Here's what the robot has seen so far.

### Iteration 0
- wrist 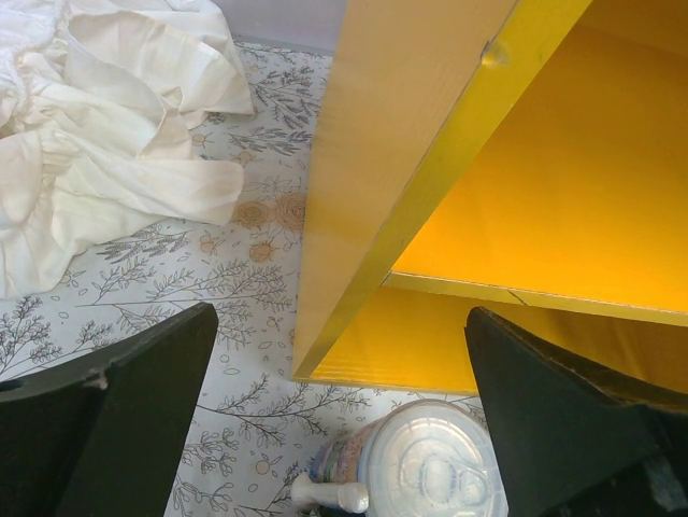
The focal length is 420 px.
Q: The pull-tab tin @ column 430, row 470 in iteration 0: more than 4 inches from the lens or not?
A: yes
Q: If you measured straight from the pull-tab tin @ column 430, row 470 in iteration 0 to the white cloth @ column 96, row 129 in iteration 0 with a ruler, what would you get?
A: about 12.9 inches

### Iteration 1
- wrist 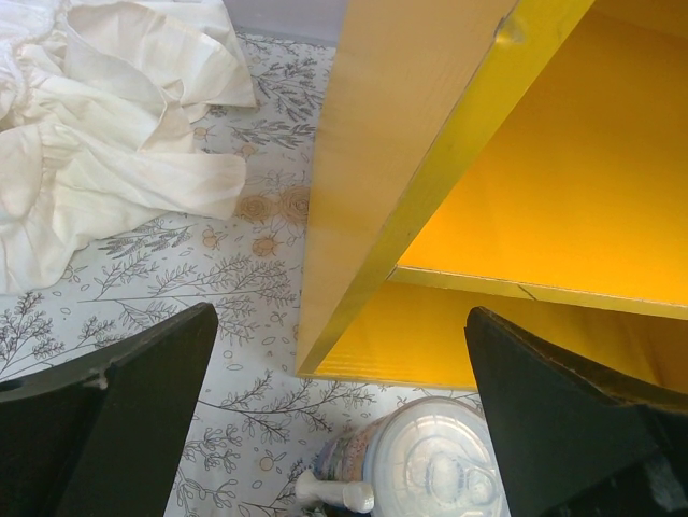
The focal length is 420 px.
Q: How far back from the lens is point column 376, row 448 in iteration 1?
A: about 6.6 inches
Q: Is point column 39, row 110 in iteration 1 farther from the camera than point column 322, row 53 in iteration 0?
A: no
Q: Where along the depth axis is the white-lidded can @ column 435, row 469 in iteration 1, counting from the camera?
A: about 6.6 inches
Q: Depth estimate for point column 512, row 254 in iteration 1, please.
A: about 6.7 inches
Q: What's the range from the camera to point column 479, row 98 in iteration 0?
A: about 3.6 inches
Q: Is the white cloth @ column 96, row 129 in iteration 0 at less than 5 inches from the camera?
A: no
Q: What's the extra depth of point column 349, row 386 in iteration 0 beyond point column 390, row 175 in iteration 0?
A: about 7.5 inches
